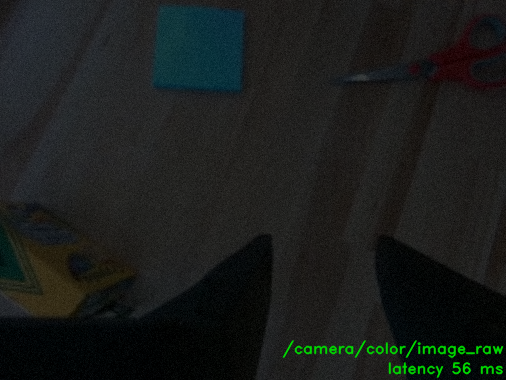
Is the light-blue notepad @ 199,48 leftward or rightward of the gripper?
left
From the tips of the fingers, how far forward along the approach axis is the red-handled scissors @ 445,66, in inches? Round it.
10
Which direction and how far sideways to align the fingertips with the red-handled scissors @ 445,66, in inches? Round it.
right by 5
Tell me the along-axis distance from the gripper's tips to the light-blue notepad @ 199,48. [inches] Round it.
9
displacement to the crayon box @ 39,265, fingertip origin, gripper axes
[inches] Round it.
left by 7, then down by 2, then forward by 3
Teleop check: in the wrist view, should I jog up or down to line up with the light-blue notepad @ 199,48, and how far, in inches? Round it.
up by 3
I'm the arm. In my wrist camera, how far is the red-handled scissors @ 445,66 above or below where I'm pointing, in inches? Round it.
up by 2
